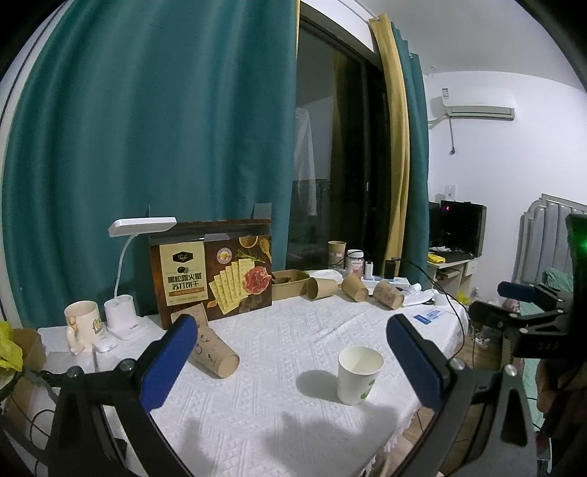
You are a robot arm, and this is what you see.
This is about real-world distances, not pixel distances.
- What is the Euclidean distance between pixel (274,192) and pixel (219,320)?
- Around 43.0 centimeters, point to point.
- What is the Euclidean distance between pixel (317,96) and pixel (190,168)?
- Around 115.4 centimeters, point to point.
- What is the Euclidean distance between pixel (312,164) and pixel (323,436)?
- Around 162.6 centimeters, point to point.
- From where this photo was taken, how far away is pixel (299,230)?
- Pixel (299,230) sits about 168.3 centimeters away.
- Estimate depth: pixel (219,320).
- 57.3 centimeters from the camera.
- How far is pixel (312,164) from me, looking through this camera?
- 158.7 centimeters or so.
